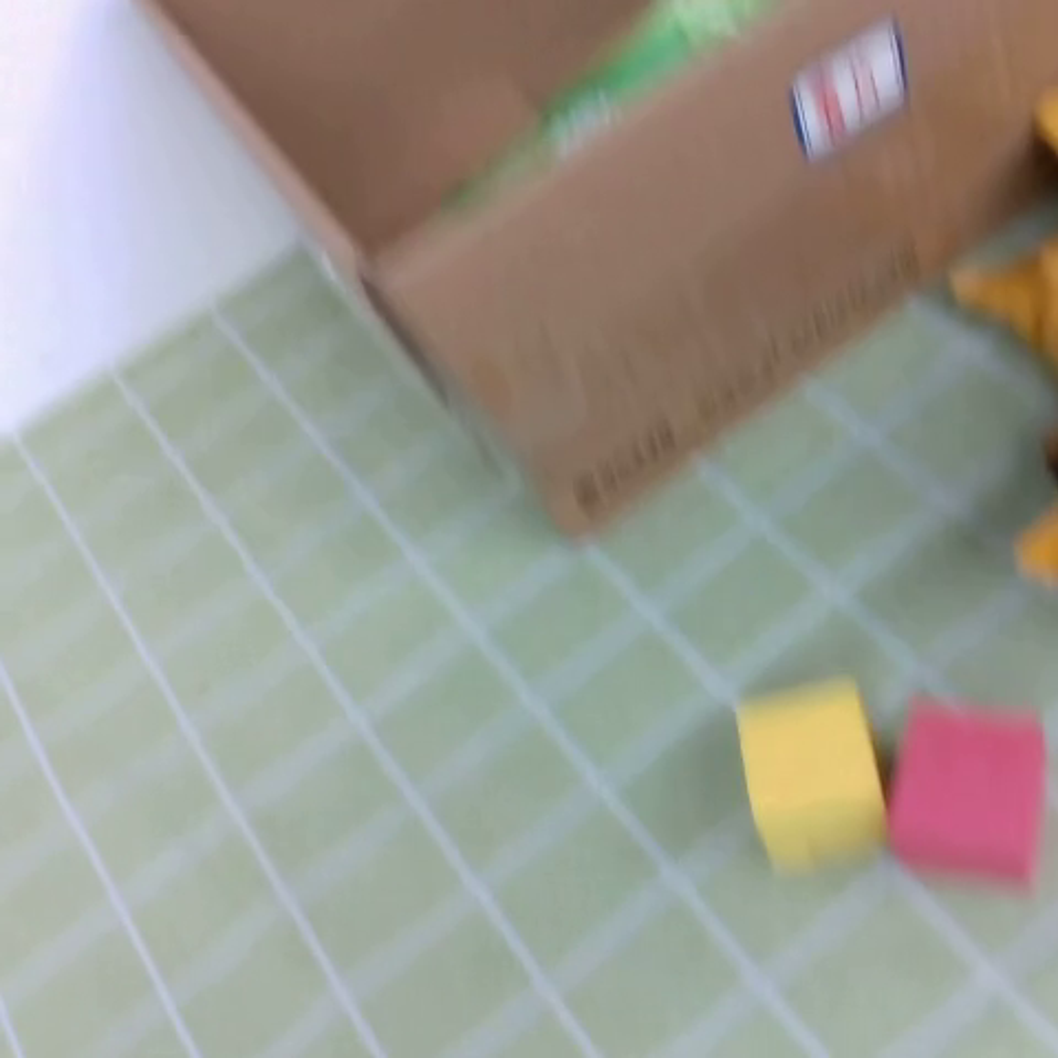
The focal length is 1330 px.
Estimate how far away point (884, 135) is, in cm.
40.0
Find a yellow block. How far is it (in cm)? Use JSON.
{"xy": [812, 770], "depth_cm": 36.0}
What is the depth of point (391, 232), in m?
0.559
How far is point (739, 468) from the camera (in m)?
0.461
